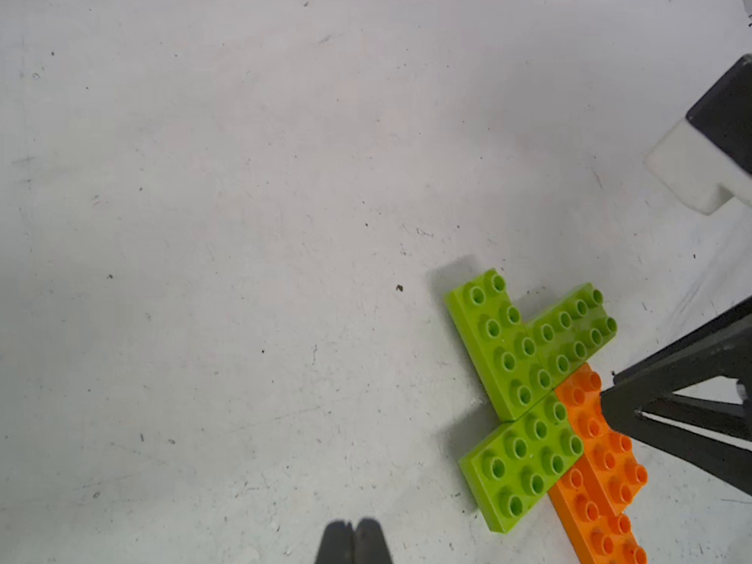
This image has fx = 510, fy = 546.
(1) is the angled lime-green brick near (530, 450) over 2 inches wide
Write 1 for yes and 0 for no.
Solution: 0
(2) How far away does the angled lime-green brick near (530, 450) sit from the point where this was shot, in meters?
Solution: The range from the camera to the angled lime-green brick near (530, 450) is 0.234 meters.
